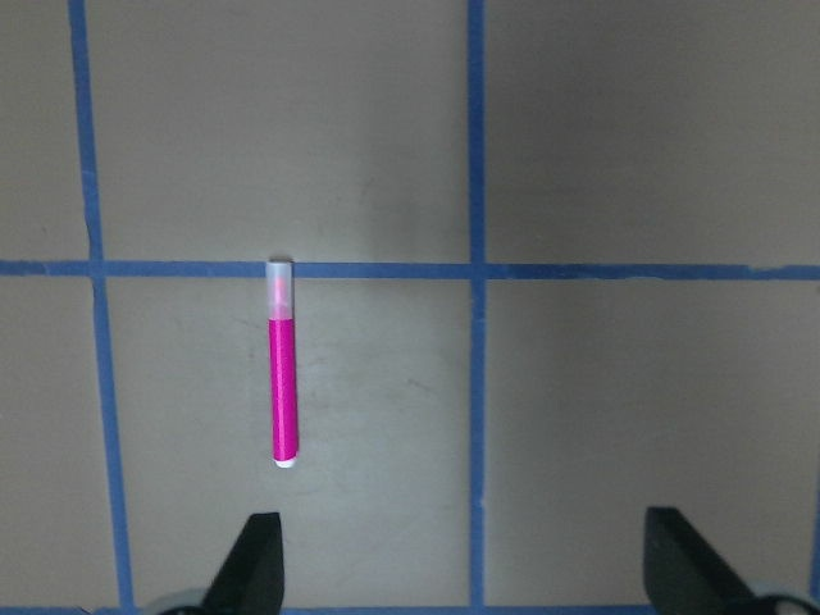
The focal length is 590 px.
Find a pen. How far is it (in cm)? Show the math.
Pixel: (277, 269)
Opposite edges: (278, 261), (286, 466)
Apparent span = sqrt((286 - 278)^2 + (466 - 261)^2) = 205 px
Real span: about 13.3 cm
Depth = focal length * real span / apparent span = 590 * 13.3 / 205 = 38.3 cm
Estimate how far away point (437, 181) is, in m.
0.374
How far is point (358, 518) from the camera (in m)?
0.408
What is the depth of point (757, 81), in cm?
36.9
